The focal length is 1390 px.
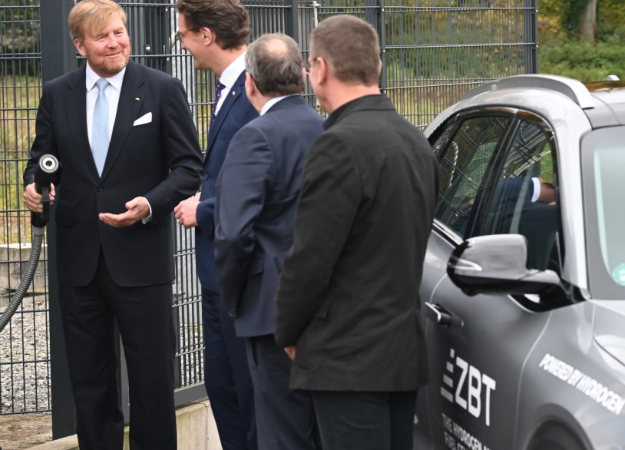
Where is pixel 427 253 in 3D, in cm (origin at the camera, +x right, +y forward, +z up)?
(42, 509, -10)

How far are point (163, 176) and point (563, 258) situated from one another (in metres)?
2.51

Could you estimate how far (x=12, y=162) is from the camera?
22.4 ft

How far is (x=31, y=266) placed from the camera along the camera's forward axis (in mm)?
6253

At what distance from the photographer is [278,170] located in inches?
183

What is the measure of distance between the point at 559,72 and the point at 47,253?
1558 inches

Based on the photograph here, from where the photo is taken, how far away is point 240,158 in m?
4.62

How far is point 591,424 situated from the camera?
127 inches

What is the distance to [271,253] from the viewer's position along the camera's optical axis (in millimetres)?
4701

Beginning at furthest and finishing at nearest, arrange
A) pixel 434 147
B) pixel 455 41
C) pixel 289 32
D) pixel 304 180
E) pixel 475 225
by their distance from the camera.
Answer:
pixel 455 41 > pixel 289 32 > pixel 434 147 > pixel 475 225 > pixel 304 180

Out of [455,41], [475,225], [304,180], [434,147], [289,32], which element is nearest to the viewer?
[304,180]

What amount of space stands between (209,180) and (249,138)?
37.1 inches

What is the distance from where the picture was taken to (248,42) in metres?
6.98

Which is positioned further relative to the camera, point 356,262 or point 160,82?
point 160,82

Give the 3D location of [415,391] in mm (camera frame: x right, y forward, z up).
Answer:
(309, 4168, -498)

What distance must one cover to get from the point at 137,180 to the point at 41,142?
0.45 m

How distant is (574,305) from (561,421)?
0.40 m

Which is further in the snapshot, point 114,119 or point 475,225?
point 114,119

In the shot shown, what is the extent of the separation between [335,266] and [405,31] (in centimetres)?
547

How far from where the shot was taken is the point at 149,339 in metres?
6.00

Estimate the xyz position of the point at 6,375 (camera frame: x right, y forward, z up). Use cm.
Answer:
(-177, 803, -87)

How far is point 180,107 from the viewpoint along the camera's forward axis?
5939 millimetres

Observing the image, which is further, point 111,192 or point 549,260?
point 111,192
